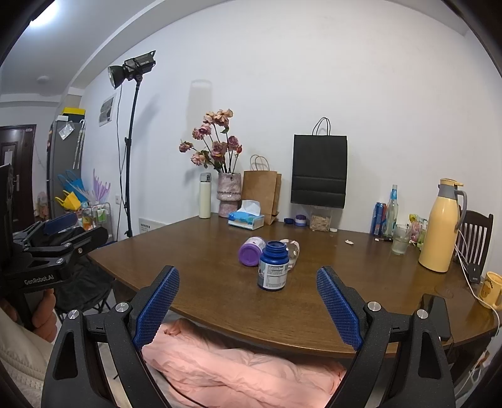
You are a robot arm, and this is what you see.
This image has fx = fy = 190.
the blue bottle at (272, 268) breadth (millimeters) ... 59
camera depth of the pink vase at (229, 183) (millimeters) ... 989
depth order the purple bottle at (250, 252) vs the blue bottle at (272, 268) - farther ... purple bottle
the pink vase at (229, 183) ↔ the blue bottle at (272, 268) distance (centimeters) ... 68.6
